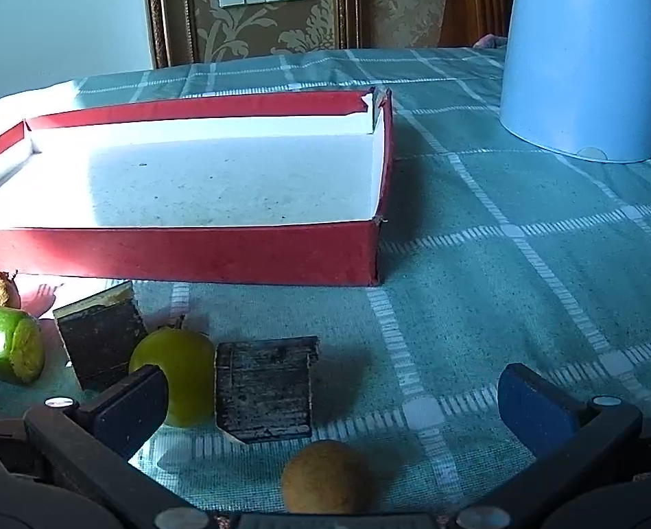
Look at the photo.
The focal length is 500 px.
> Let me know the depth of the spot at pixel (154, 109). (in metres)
Approximately 0.385 metres.
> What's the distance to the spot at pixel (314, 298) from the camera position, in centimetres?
That's 23.4 centimetres.
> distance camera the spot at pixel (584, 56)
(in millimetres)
I'd estimate 325 millimetres.
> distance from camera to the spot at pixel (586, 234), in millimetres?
Maybe 270 millimetres.
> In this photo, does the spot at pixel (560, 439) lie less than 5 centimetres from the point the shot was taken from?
No
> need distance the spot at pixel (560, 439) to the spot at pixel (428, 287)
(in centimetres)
Straight line: 14.4 centimetres.
